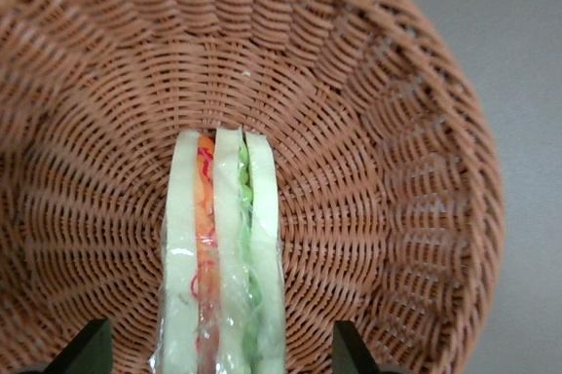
<question>Give the straight-line distance between the sandwich at column 220, row 288 and the tool tip. Give it in cm. Just the number.</question>
<answer>2.5</answer>
<question>what in-plane offset gets the end effector aligned with the basket at column 396, row 161 in the wrist cam view
Give it in cm.</question>
<answer>9.0 to the right, 6.9 up</answer>
<question>How far does the arm still need to advance before the fingertips are even with the basket at column 396, row 161, in cm? Just the number.</question>
<answer>5.1</answer>
